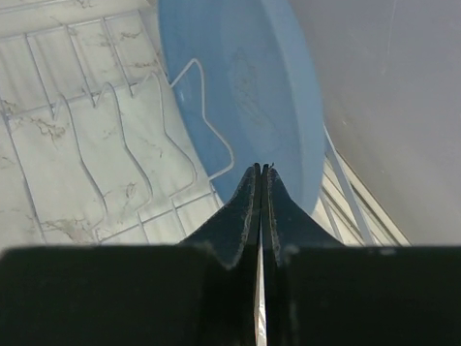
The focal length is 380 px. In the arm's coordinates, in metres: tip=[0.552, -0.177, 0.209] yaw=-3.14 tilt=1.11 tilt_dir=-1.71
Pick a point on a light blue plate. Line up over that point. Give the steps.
Light blue plate: at (239, 65)
Going straight down, the gripper lands at: (200, 195)
Offset right in the image ≈ 0.008 m
Offset up in the image ≈ 0.078 m
Image right, in the arm's axes = (cos(yaw), sin(yaw)) = (cos(-3.14), sin(-3.14)) = (-1.000, -0.002)
Image up, in the arm's axes = (-sin(yaw), cos(yaw)) = (0.002, -1.000)
Move = offset right × image right + offset up × image up = 0.008 × (-1.000, -0.002) + 0.078 × (0.002, -1.000) = (-0.008, -0.078) m
Goal = tip + move = (0.552, -0.177) + (-0.008, -0.078) = (0.544, -0.255) m
Length of the move = √((-0.008)² + (-0.078)²) = 0.078 m
Lined up before the move (within 0.02 m)? 0.078 ≥ 0.02, so no
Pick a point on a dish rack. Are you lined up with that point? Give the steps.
Dish rack: at (55, 132)
Going straight down, the gripper lands at: (200, 195)
Offset right in the image ≈ -0.118 m
Offset up in the image ≈ 0.047 m
Image right, in the arm's axes = (cos(yaw), sin(yaw)) = (cos(-3.14), sin(-3.14)) = (-1.000, -0.002)
Image up, in the arm's axes = (-sin(yaw), cos(yaw)) = (0.002, -1.000)
Move = offset right × image right + offset up × image up = -0.118 × (-1.000, -0.002) + 0.047 × (0.002, -1.000) = (0.118, -0.047) m
Goal = tip + move = (0.552, -0.177) + (0.118, -0.047) = (0.670, -0.224) m
Length of the move = √(0.118² + (-0.047)²) = 0.127 m
Lined up (within 0.02 m)? 0.127 ≥ 0.02, so no
